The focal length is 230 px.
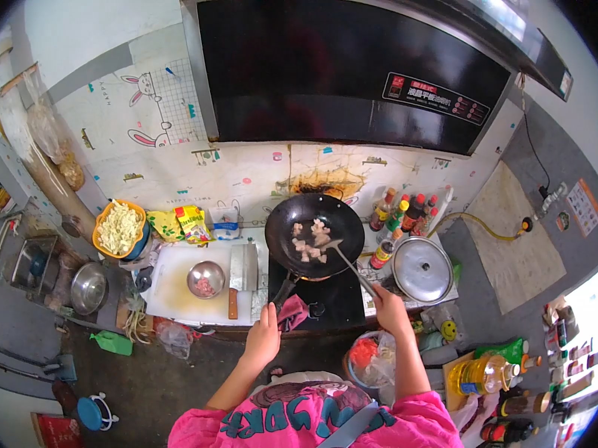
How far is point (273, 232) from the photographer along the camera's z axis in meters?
0.71

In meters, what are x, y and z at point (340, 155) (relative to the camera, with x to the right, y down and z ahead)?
(0.141, -0.229, 0.740)

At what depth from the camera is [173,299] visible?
782 mm

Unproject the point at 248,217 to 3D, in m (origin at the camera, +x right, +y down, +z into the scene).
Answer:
(-0.213, -0.027, 0.956)

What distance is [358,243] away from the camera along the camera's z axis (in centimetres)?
67.9

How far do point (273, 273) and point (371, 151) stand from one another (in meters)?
0.54

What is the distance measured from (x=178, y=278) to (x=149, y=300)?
6.92 inches

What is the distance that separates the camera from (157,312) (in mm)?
752

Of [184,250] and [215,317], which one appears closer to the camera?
[215,317]

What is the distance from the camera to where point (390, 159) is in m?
0.76

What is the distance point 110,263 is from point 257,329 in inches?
55.18

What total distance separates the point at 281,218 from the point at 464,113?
710 millimetres

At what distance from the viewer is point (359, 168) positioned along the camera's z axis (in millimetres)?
788

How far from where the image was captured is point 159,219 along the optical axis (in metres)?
0.83

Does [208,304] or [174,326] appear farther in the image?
[174,326]

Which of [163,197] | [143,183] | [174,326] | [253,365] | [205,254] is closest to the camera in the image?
[253,365]

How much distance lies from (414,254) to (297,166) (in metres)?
0.56

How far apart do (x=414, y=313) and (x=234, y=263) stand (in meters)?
1.04

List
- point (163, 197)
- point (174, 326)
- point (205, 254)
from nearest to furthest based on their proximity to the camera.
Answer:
point (163, 197)
point (205, 254)
point (174, 326)

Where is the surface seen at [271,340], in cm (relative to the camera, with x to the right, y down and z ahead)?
(-5.7, 25.0, 44.9)

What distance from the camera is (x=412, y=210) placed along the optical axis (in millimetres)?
956

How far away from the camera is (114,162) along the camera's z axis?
2.016ft

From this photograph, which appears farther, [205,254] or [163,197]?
[205,254]
